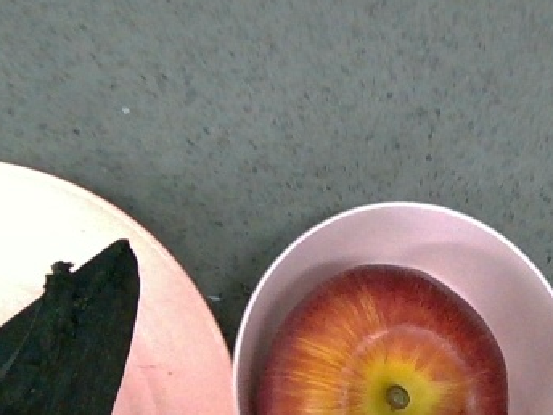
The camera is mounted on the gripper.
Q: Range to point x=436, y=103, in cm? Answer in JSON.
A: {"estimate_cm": 31}
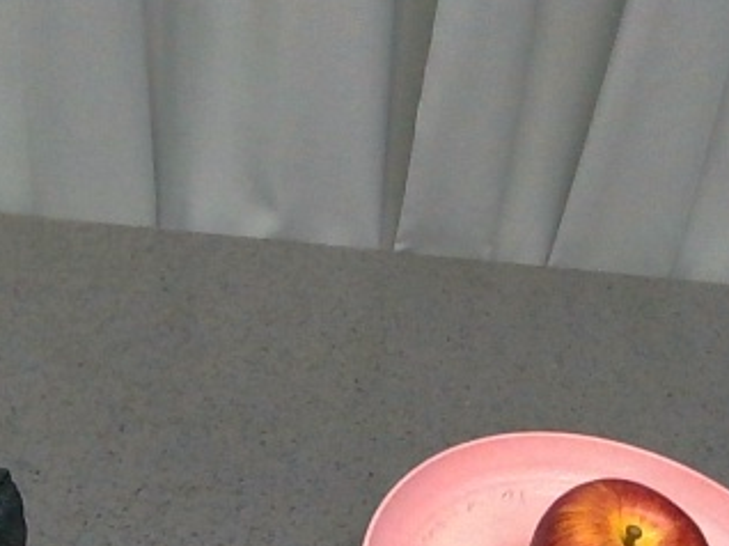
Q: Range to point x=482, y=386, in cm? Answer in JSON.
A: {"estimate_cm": 60}
